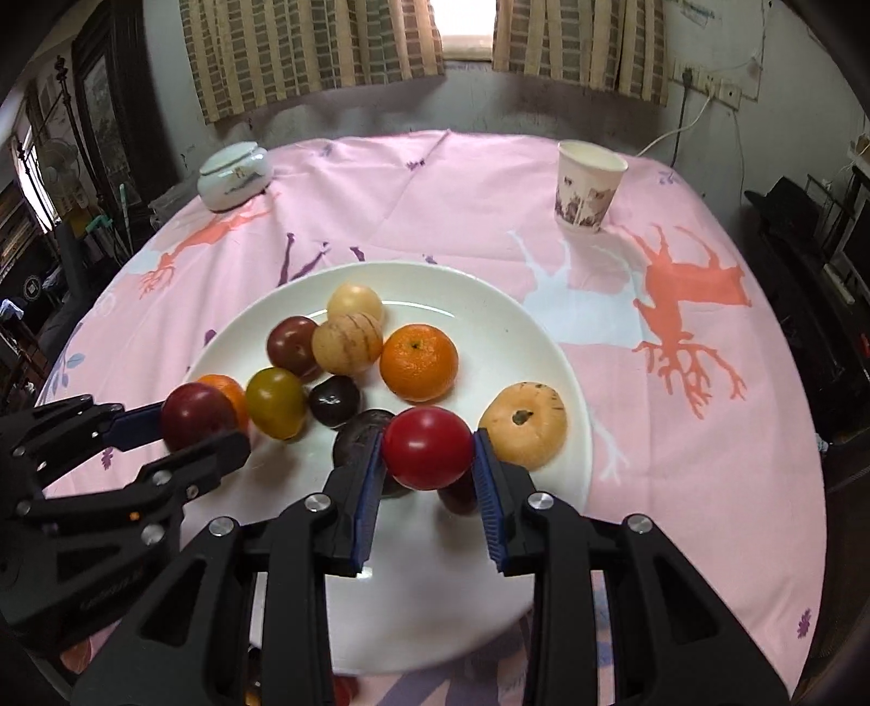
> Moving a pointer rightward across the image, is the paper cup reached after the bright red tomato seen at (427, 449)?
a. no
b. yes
b. yes
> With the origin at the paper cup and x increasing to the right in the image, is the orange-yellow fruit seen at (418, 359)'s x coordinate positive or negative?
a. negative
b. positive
a. negative
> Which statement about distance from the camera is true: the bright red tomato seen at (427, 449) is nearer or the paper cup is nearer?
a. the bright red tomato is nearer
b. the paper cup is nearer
a. the bright red tomato is nearer
